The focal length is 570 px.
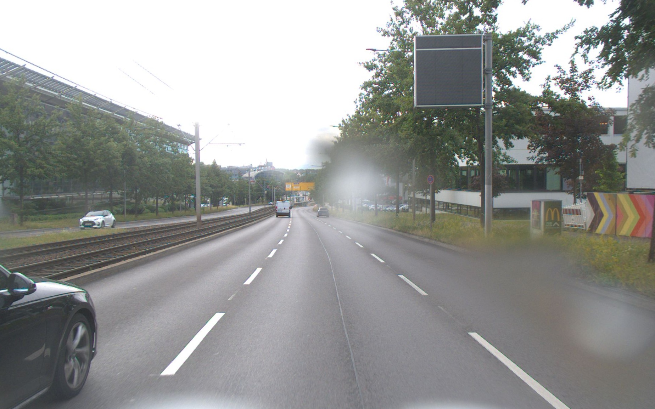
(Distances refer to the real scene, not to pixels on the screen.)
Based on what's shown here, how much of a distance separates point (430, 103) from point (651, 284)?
39.1 feet

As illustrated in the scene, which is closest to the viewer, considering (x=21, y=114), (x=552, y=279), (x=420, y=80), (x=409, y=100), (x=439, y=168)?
(x=552, y=279)

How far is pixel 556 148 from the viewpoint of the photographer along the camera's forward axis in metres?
32.5

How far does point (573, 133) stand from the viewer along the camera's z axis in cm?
3251

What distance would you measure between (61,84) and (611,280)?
7872cm

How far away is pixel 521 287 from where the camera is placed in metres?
11.1

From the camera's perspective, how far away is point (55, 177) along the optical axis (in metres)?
47.4

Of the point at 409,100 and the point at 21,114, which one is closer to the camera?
the point at 409,100

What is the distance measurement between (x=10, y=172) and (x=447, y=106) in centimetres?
3862

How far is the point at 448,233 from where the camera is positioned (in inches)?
962

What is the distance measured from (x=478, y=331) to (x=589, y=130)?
2970 centimetres

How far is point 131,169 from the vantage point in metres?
67.1

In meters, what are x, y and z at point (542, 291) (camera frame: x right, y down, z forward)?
(4.03, 1.55, 10.68)

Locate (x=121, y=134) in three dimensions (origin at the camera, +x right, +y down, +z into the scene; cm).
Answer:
(-2403, -782, 6673)

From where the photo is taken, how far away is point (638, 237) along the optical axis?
13.0 metres

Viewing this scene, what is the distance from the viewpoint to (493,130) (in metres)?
22.5

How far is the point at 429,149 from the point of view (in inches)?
1286

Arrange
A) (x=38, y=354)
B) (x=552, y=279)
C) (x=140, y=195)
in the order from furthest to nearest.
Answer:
(x=140, y=195) → (x=552, y=279) → (x=38, y=354)

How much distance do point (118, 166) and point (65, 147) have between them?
6.03m

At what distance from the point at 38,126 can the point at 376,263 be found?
40910 mm

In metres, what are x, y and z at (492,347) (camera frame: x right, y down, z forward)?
(1.84, 1.52, 6.36)

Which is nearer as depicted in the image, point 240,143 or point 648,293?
point 648,293

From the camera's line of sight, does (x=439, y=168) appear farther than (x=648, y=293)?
Yes
